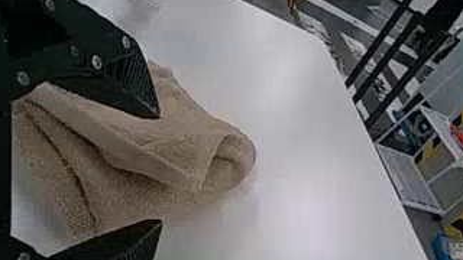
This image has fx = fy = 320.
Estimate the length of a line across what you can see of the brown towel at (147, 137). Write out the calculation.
Real size ~ 19.1 cm
Edges: (32, 170), (216, 118)
Size in pixels = sqrt((216 - 32)**2 + (170 - 118)**2) = 191 px
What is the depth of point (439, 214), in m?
2.18
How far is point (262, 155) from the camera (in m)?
0.41
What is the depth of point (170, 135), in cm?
32.3
